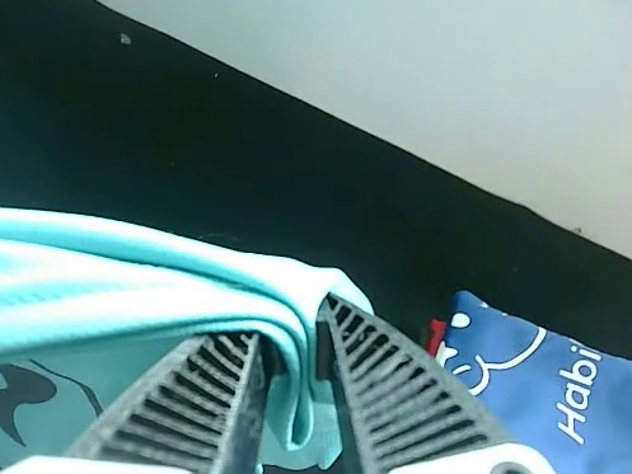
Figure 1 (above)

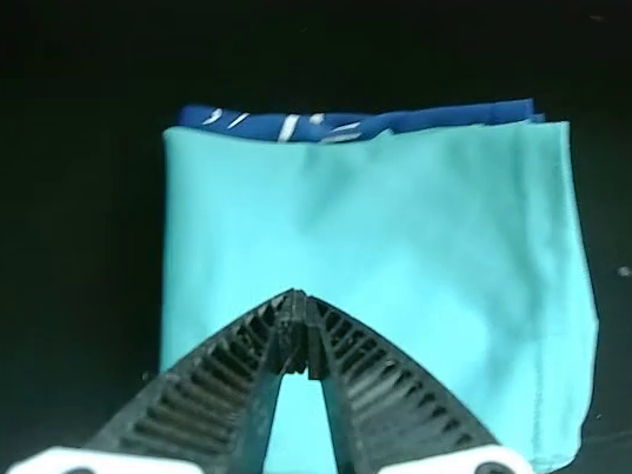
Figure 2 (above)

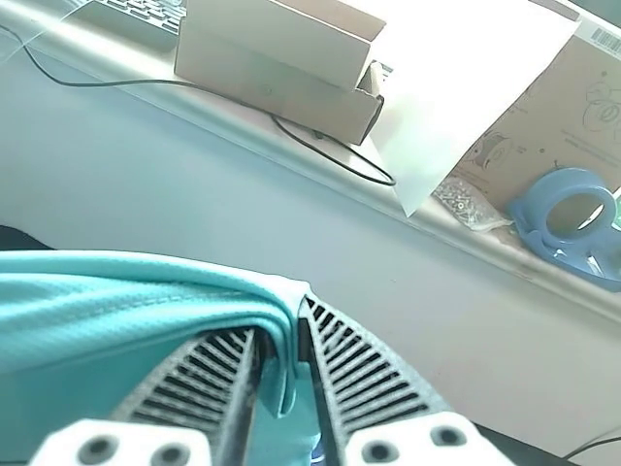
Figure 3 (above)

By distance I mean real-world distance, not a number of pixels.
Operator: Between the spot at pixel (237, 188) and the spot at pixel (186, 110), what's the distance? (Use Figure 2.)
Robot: approximately 8.0 centimeters
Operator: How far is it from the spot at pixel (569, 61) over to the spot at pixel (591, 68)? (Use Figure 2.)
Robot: approximately 1.6 centimeters
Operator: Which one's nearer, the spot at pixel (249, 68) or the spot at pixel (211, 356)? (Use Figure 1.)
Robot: the spot at pixel (211, 356)
